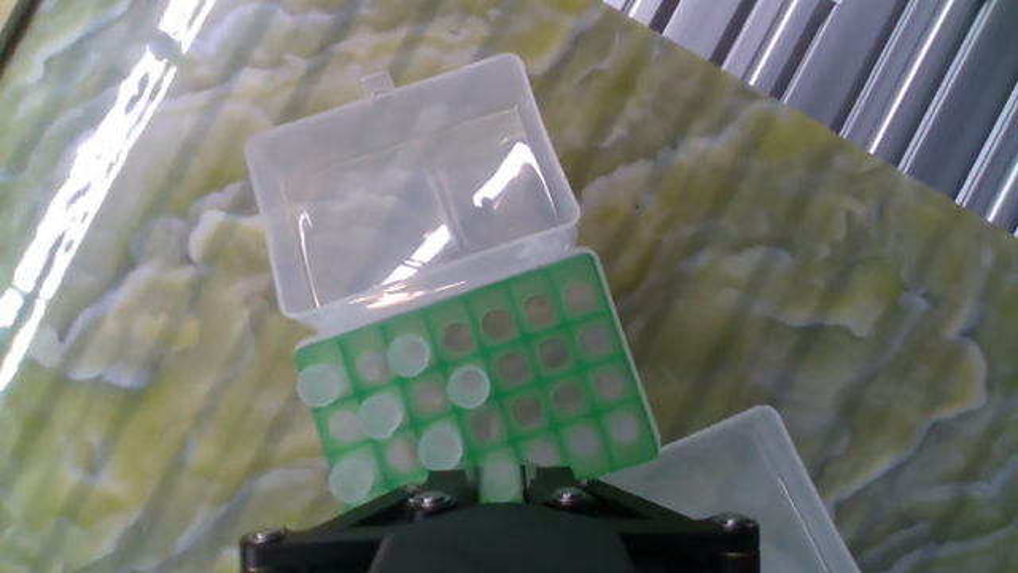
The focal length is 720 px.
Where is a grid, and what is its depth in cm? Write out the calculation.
Location: (549, 411)
Edge pixels: (325, 453), (626, 352)
Size in pixels = sqrt((626 - 325)^2 + (453 - 352)^2) = 317 px
Real size: about 11.8 cm
Distance = focal length * real size / size in pixels = 720 * 11.8 / 317 = 26.8 cm
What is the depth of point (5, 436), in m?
0.40
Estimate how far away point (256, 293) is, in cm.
40.3
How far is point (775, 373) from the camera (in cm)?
41.0
